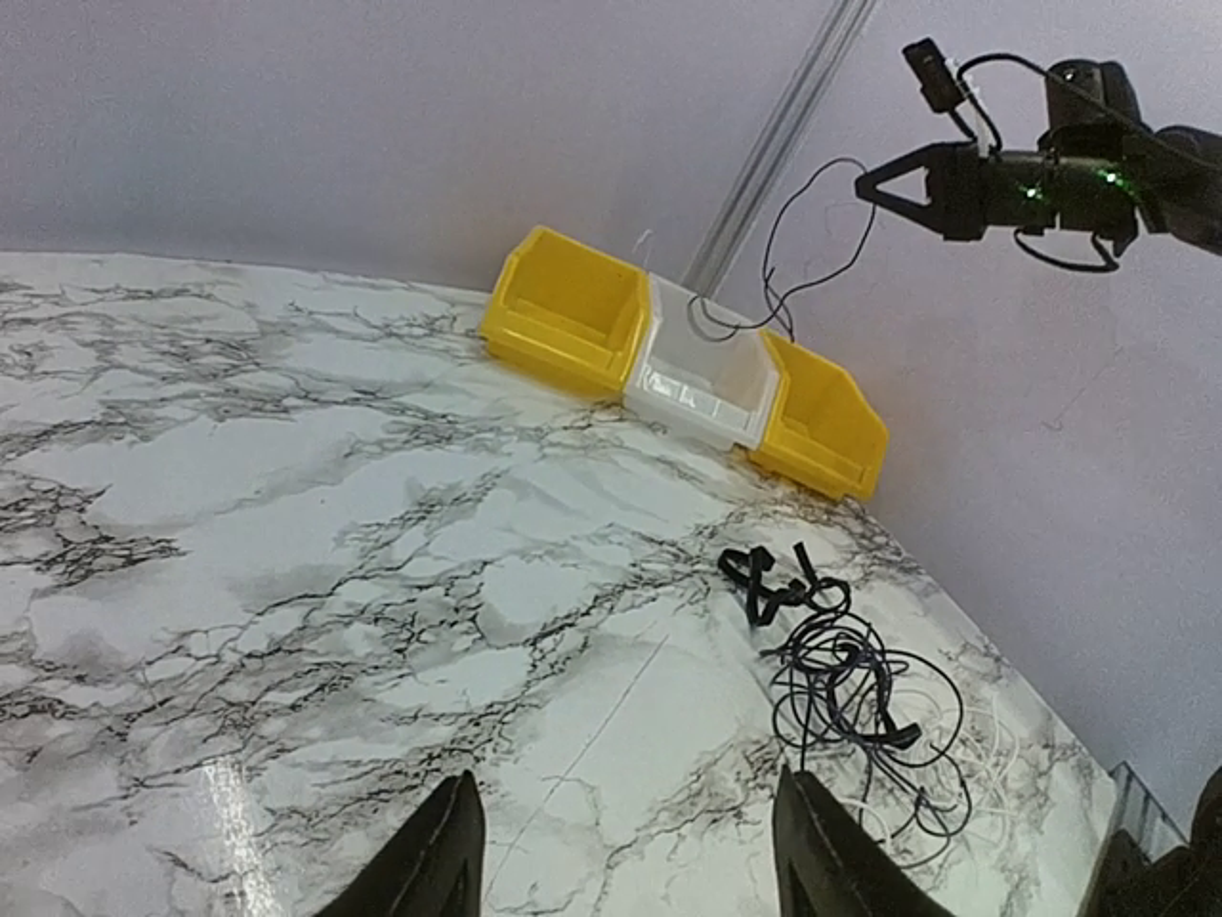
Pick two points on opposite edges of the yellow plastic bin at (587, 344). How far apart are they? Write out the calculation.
Physical size ≈ 12.0 cm
Edges: (497, 283), (638, 345)
Size in the image = √((638 − 497)² + (345 − 283)²) = 154 px
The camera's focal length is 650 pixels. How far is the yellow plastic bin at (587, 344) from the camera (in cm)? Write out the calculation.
Distance from the camera = focal length × physical size ÷ size in the image = 650 × 12.0 ÷ 154 = 50.6 cm
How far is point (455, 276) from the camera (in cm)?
61.6
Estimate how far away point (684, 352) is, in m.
0.653
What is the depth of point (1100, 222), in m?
0.325
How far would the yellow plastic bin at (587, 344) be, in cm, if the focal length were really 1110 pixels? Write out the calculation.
Distance from the camera = focal length × physical size ÷ size in the image = 1110 × 12.0 ÷ 154 = 86.5 cm
